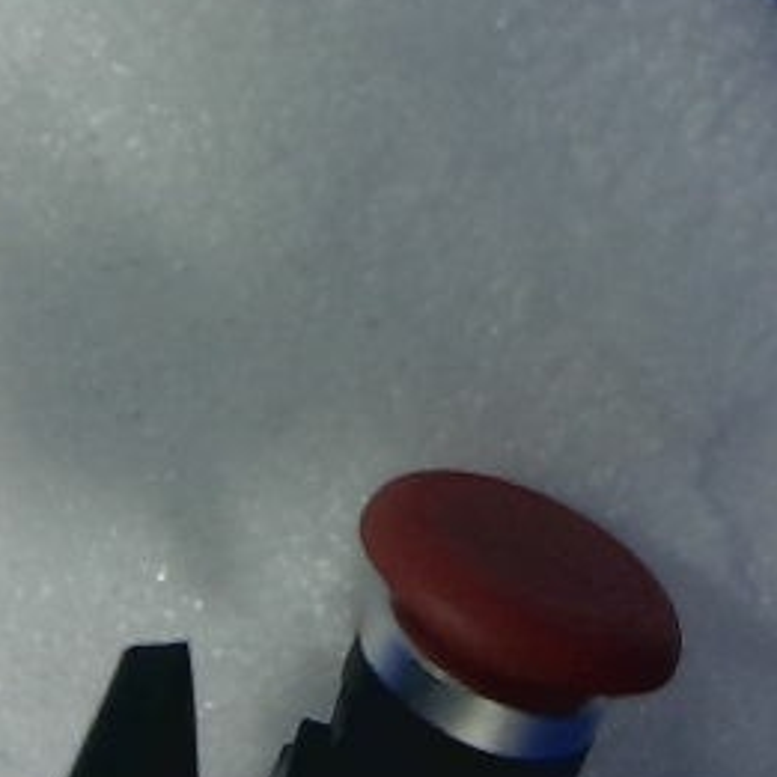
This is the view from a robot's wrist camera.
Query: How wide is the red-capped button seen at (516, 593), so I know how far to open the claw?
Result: 3.7 cm.
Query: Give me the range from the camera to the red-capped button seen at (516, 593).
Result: 14.8 cm.
